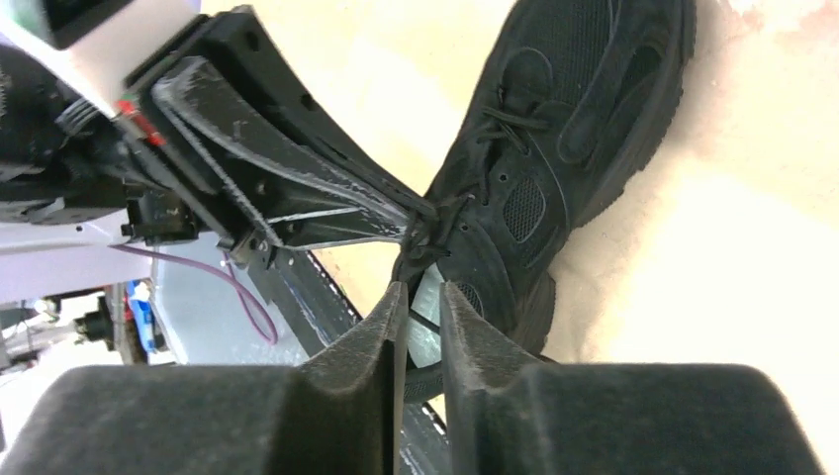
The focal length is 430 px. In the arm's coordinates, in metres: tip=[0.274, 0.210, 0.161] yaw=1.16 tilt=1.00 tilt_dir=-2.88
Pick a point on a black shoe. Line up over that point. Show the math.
Black shoe: pixel (578, 91)
Where the gripper would land: (547, 253)
Error right in the picture ≈ 0.012 m
Error up in the picture ≈ 0.074 m
Picture right, in the arm's axes = (cos(yaw), sin(yaw)) = (cos(1.16), sin(1.16)) = (0.399, 0.917)
Picture up, in the arm's axes = (-sin(yaw), cos(yaw)) = (-0.917, 0.399)
Move = error right · picture right + error up · picture up = 0.012 · (0.399, 0.917) + 0.074 · (-0.917, 0.399) = (-0.063, 0.041) m
New position = tip + move = (0.274, 0.210) + (-0.063, 0.041) = (0.211, 0.251) m
Length of the move = √((-0.063)² + 0.041²) = 0.075 m
Lined up already (within 0.02 m)? 0.075 ≥ 0.02, so no
